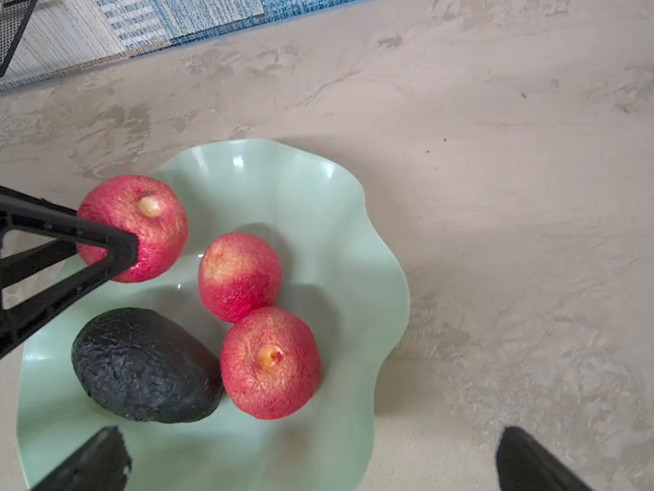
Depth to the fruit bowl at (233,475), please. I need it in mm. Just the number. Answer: 206
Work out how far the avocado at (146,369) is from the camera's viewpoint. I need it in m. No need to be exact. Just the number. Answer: 0.21
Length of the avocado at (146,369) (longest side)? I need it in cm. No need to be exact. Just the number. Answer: 9
